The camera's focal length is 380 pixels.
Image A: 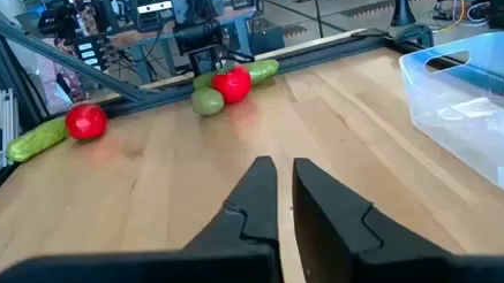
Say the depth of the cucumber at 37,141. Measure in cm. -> 64.1 centimeters
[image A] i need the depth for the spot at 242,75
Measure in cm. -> 64.3 centimeters
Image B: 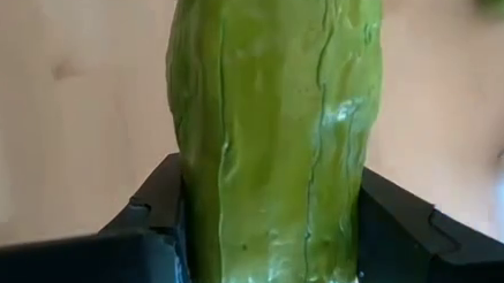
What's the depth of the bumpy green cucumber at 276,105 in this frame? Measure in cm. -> 7.1 centimeters
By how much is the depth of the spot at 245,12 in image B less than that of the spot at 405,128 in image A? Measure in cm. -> 38.7 centimeters
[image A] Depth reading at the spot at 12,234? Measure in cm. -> 44.0 centimeters
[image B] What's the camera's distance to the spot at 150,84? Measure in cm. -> 28.3 centimeters
